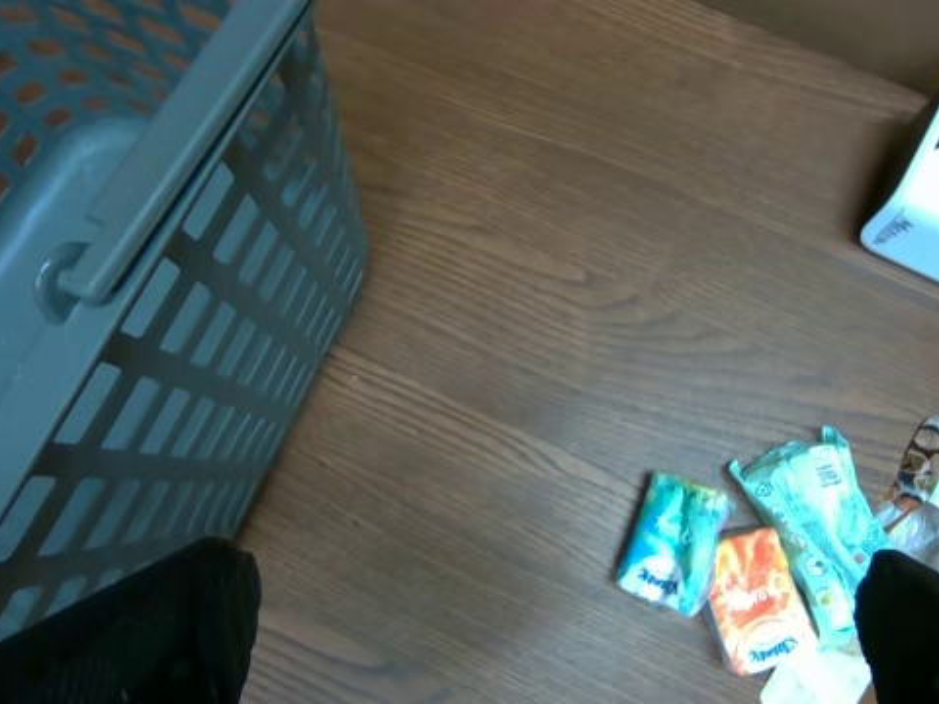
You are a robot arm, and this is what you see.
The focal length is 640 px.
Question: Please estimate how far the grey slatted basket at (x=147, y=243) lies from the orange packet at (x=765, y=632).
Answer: 36.6 cm.

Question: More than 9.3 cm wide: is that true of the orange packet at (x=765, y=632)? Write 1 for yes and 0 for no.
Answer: 0

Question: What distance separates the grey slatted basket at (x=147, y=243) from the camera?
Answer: 16.2 cm.

